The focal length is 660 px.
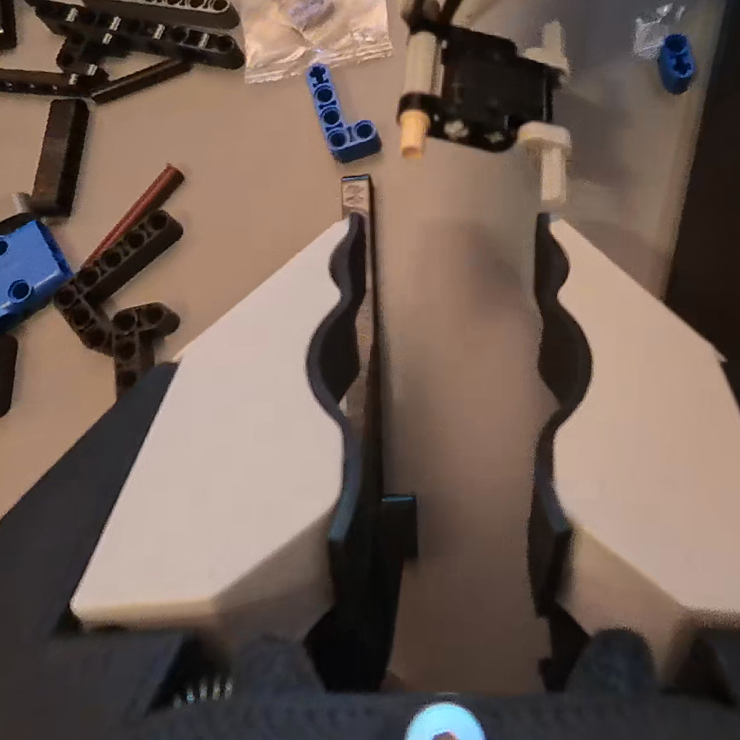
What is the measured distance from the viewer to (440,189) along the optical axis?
184 mm

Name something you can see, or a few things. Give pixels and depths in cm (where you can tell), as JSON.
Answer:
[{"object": "small black Lego assembly", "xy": [481, 95], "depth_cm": 12.1}, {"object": "thin black beam", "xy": [364, 358]}]

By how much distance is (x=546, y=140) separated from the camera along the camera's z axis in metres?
0.12

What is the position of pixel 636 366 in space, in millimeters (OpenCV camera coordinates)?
(38, -1, 88)

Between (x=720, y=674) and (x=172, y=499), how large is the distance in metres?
0.06

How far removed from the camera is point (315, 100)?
19.0cm

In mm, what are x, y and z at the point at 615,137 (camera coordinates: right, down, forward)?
(72, -68, 176)

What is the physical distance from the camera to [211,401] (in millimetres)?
91

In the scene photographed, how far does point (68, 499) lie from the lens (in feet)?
0.26

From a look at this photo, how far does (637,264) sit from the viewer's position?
16.8 centimetres

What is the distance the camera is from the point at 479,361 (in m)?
0.17

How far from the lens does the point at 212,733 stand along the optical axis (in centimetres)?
5.6
